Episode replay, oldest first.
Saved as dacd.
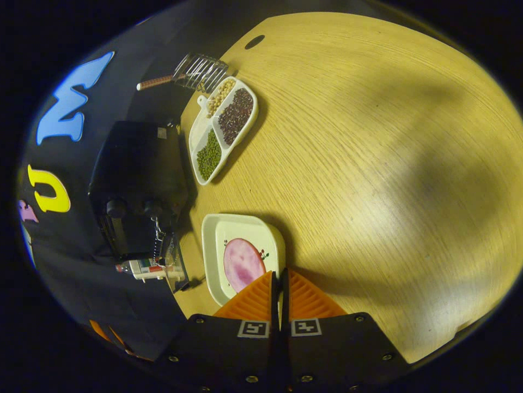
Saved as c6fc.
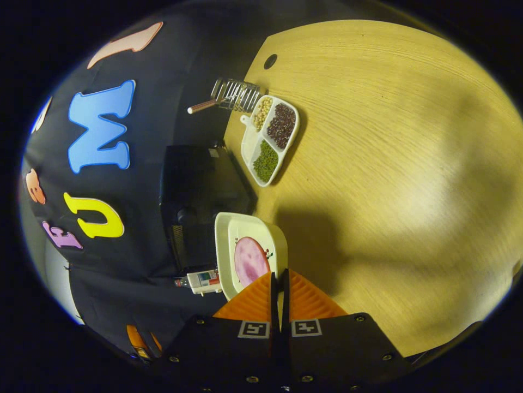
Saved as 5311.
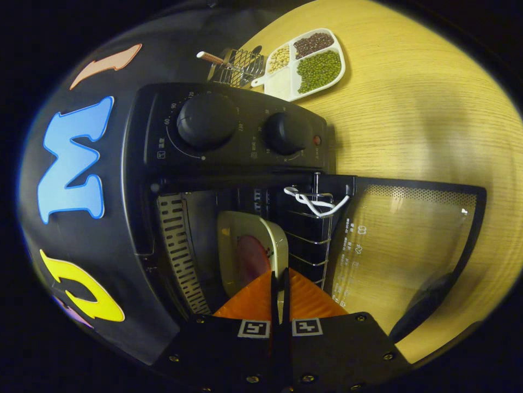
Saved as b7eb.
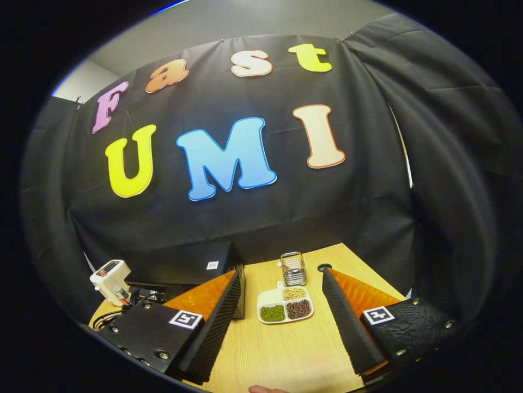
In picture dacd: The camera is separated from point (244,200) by 0.191 m.
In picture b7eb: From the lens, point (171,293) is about 0.334 m away.
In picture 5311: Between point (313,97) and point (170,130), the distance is 0.187 m.
